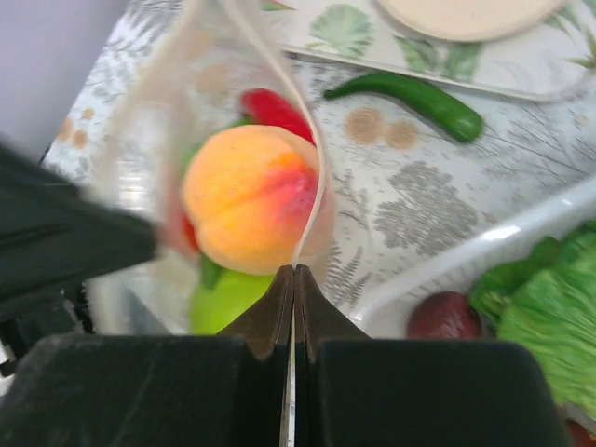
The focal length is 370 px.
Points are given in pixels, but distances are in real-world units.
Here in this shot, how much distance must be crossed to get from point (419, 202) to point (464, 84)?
0.385 feet

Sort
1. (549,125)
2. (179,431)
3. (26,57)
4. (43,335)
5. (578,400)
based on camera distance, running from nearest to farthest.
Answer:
(179,431) < (578,400) < (549,125) < (43,335) < (26,57)

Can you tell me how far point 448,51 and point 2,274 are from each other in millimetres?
381

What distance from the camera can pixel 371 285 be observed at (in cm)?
37.5

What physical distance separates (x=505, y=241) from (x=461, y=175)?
123 mm

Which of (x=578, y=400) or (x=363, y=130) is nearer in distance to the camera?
(x=578, y=400)

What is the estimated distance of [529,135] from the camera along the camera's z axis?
0.33m

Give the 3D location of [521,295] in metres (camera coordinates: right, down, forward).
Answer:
(0.153, 0.046, 0.247)

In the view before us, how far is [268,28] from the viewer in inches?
16.34

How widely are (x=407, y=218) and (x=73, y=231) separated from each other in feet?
0.98

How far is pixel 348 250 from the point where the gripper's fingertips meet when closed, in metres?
0.24

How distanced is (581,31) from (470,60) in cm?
8.8

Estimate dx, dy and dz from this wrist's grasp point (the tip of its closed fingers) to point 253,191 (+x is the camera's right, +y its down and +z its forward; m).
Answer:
(-0.020, -0.037, 0.027)

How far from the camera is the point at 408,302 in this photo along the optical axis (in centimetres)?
31.8

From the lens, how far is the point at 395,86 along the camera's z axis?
0.35 meters

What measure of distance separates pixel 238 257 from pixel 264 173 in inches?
1.68

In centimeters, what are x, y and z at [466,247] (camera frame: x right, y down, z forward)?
(11.5, 1.3, 24.9)

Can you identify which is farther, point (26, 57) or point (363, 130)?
point (26, 57)

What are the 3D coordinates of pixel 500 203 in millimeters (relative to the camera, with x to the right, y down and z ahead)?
(187, -22, 336)

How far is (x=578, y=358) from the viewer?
237 millimetres

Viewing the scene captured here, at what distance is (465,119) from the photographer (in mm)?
324

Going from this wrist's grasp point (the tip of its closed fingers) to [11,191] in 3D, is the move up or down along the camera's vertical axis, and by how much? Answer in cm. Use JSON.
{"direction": "up", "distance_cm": 3.2}

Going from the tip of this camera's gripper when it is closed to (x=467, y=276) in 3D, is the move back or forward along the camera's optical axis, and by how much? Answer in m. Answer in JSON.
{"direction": "forward", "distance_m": 0.162}

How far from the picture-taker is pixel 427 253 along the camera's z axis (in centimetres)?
35.7

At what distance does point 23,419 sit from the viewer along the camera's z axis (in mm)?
29

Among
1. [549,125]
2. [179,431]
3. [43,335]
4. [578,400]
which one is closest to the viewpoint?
[179,431]

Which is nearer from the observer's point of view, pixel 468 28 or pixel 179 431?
pixel 179 431
